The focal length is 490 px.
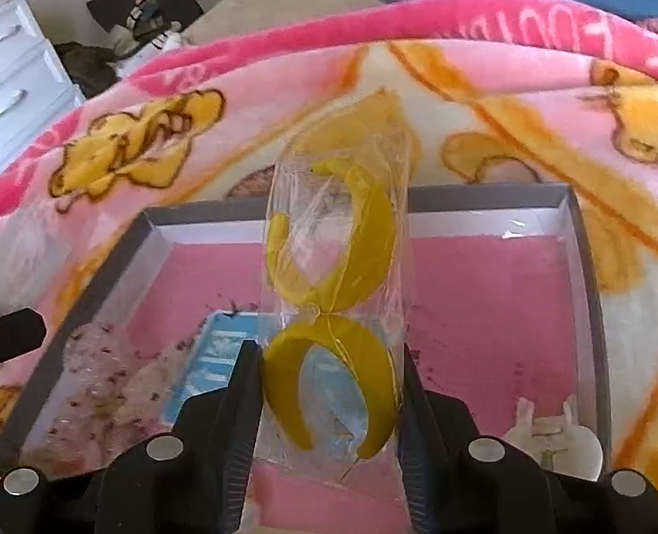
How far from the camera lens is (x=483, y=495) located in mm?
71

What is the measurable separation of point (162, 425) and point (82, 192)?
322mm

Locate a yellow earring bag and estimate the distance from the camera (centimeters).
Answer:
(337, 320), 10.8 centimeters

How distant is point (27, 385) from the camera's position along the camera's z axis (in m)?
0.252

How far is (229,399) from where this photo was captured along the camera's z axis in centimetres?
9.6

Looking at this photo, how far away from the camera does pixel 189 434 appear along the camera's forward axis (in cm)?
8.5

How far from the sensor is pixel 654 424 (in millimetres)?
176

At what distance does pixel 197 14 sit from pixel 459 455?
2.284 meters

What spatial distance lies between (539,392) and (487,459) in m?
0.152

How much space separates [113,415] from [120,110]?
464 millimetres

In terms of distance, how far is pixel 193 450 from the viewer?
8.0 cm

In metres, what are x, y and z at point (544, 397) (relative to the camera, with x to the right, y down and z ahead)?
(0.100, 0.062, 0.204)

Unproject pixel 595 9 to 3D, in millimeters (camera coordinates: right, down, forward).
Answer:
(240, -227, 338)

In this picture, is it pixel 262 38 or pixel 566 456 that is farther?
pixel 262 38

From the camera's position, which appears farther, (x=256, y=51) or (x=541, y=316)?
(x=256, y=51)

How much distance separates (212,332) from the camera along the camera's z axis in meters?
0.292

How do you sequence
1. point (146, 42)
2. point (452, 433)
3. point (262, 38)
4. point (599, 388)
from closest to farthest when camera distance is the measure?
point (452, 433), point (599, 388), point (262, 38), point (146, 42)

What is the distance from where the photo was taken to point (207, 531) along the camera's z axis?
0.065 metres
